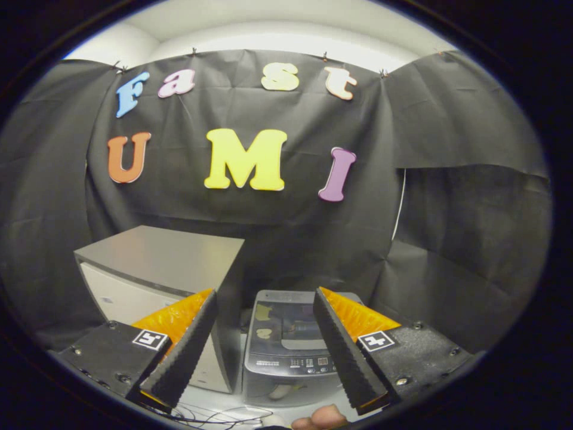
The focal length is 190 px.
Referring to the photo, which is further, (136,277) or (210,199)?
(210,199)

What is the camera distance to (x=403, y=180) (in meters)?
0.88

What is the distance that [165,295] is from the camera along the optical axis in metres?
0.23

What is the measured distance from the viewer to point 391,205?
2.973 ft

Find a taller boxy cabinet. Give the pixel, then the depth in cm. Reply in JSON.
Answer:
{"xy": [154, 269], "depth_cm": 27.7}

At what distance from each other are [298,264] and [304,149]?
0.66m

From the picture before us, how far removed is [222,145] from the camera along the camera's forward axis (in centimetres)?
76.5

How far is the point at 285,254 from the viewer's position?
3.155ft

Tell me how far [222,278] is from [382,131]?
42.99 inches

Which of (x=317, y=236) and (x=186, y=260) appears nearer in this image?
(x=186, y=260)

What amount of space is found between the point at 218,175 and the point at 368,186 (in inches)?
29.08

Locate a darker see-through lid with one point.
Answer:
(283, 327)

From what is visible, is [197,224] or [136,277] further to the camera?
[197,224]

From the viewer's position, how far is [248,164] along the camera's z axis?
2.625ft

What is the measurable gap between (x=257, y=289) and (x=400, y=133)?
1.27 metres

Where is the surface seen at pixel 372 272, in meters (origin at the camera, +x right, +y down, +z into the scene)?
(0.492, 0.366, 0.961)

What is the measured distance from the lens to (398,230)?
35.69 inches

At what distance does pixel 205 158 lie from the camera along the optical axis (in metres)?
0.77

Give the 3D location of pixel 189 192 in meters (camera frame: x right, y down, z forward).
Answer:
(-0.445, -0.124, 0.803)
